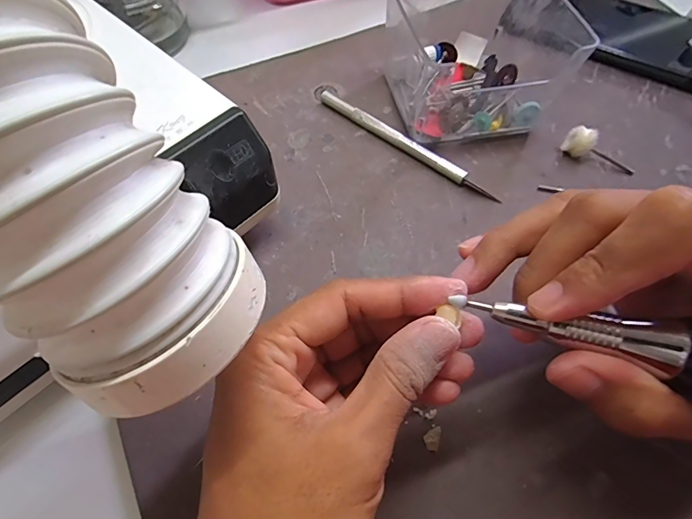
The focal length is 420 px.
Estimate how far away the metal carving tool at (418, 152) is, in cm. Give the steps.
Edges: (316, 89), (500, 203)
Physical span parallel to the image plane ≈ 14.1 cm
Span in pixels = √((500 - 316)² + (203 - 89)²) = 216 px
Depth = focal length · physical span / span in pixels = 420 · 14.1 / 216 = 27.4 cm
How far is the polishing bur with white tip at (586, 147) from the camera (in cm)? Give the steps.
Edges: (559, 148), (633, 170)
Physical span parallel to the image plane ≈ 4.9 cm
Span in pixels = √((633 - 559)² + (170 - 148)²) = 77 px
Depth = focal length · physical span / span in pixels = 420 · 4.9 / 77 = 26.7 cm
